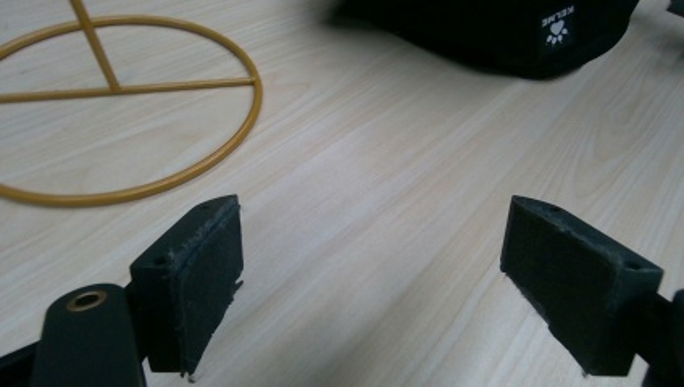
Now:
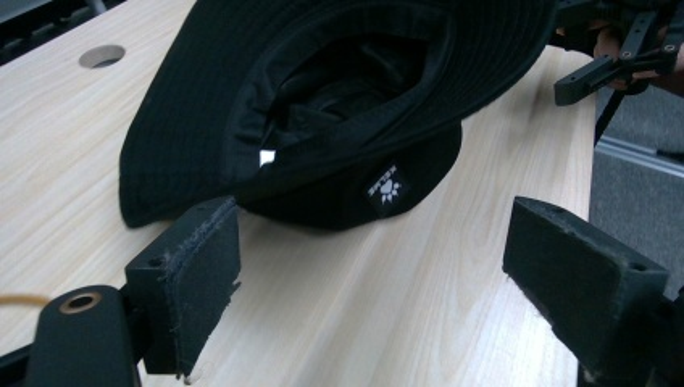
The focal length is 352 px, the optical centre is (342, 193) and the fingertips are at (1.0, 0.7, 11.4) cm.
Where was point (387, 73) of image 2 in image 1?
out of view
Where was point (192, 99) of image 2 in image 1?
out of view
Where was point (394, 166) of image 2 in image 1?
[572, 7]
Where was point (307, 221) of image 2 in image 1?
[454, 51]
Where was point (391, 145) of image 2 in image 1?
out of view
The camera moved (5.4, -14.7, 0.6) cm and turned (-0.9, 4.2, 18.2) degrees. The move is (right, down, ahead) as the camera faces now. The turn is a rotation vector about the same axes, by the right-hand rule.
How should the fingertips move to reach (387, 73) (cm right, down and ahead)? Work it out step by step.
Match in image 1: out of view, so can't triangulate
Estimated depth ≈ 30.3 cm
Right of the camera = (x - centre x) × depth / focal length = (387 - 342) × 30.3 / 352 = 3.9 cm
Down from the camera = (y - centre y) × depth / focal length = (73 - 193) × 30.3 / 352 = -10.3 cm
Offset = (right, down, depth) - fingertips = (3.9, -10.3, 30.3) - (1.0, 0.7, 11.4) = (2.9, -11.0, 18.9) cm
Between the fingers? no
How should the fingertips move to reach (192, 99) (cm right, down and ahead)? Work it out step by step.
Match in image 1: out of view, so can't triangulate
Estimated depth ≈ 26.9 cm
Right of the camera = (x - centre x) × depth / focal length = (192 - 342) × 26.9 / 352 = -11.5 cm
Down from the camera = (y - centre y) × depth / focal length = (99 - 193) × 26.9 / 352 = -7.2 cm
Offset = (right, down, depth) - fingertips = (-11.5, -7.2, 26.9) - (1.0, 0.7, 11.4) = (-12.5, -7.9, 15.5) cm
Between the fingers? no
